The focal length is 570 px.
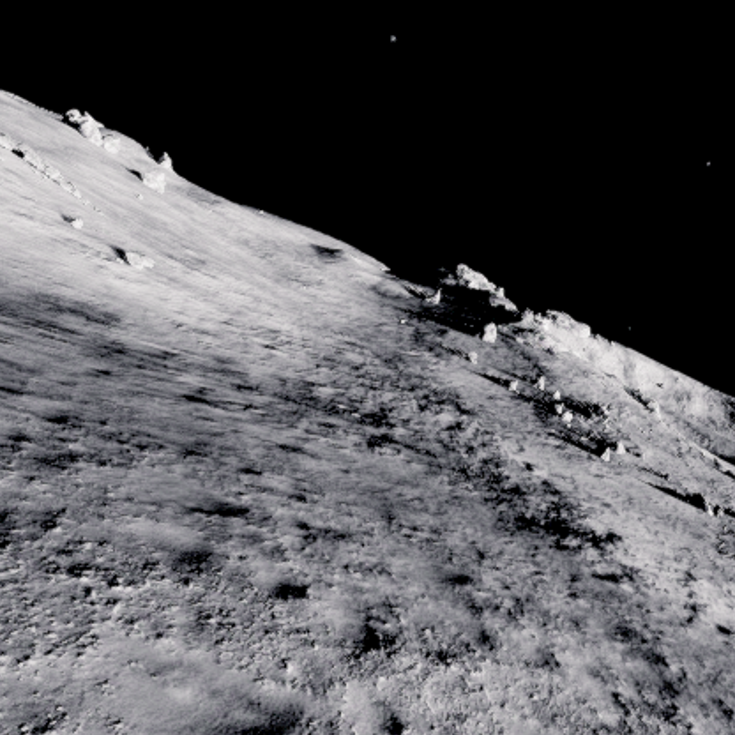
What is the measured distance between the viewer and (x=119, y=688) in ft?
14.7

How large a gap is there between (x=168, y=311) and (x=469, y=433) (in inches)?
661

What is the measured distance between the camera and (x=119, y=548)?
6.32m

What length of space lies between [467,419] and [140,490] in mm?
29049

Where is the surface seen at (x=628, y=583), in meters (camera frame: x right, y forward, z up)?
(7.08, 15.39, -5.77)

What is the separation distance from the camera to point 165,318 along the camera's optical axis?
2687 cm

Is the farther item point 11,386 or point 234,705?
point 11,386

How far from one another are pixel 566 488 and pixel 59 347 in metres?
22.6

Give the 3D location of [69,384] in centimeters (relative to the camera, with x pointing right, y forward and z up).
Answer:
(-569, 1164, -25)

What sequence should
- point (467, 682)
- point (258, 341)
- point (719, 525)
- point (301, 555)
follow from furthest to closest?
1. point (719, 525)
2. point (258, 341)
3. point (301, 555)
4. point (467, 682)

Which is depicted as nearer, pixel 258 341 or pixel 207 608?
pixel 207 608

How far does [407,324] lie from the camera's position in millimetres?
76863

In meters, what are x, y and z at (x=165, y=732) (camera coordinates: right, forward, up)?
(-1.33, 4.28, -2.43)

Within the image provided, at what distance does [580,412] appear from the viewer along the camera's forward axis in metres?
61.8

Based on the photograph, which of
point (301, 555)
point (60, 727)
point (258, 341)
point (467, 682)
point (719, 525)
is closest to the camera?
point (60, 727)

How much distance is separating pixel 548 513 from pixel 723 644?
716 cm

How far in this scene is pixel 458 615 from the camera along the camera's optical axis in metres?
8.50

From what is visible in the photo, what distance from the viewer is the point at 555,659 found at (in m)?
8.63

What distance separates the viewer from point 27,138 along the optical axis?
55420mm

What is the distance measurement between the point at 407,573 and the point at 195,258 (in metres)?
45.5

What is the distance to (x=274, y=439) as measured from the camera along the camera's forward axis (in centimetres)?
1454

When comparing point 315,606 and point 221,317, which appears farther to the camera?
point 221,317

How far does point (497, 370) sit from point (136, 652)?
215 ft
